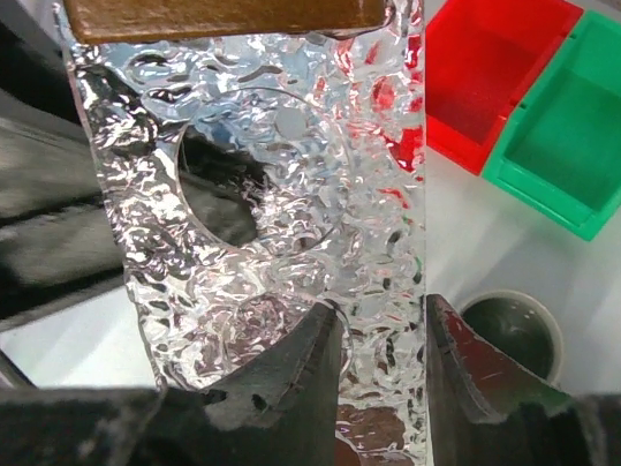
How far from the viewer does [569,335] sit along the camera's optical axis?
0.42m

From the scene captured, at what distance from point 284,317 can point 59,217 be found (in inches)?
2.52

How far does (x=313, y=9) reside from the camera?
0.09m

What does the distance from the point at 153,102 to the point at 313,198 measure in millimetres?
44

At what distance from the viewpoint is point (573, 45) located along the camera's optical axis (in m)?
0.43

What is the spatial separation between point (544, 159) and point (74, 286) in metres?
0.46

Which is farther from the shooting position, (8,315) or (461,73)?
(461,73)

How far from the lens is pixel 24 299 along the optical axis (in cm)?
14.4

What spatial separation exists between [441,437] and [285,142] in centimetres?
7.7

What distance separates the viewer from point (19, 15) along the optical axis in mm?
178

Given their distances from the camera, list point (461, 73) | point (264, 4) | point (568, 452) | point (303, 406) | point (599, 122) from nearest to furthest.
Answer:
point (568, 452) → point (303, 406) → point (264, 4) → point (599, 122) → point (461, 73)

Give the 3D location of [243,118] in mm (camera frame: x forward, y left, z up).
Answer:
(124, 16, 28)

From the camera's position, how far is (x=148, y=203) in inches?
5.27

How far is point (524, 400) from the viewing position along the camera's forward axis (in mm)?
67

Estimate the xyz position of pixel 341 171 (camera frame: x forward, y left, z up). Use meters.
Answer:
(0.126, -0.008, 0.016)

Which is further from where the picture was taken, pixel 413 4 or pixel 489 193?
pixel 489 193

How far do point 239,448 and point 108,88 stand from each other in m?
0.10

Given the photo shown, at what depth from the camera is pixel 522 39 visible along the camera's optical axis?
20.16 inches

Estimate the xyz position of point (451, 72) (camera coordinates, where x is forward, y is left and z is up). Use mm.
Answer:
(529, -154, 176)

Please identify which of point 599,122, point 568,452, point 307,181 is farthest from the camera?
point 599,122

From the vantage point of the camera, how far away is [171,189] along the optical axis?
5.27 inches

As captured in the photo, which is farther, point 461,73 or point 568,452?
point 461,73

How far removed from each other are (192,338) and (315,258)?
42mm
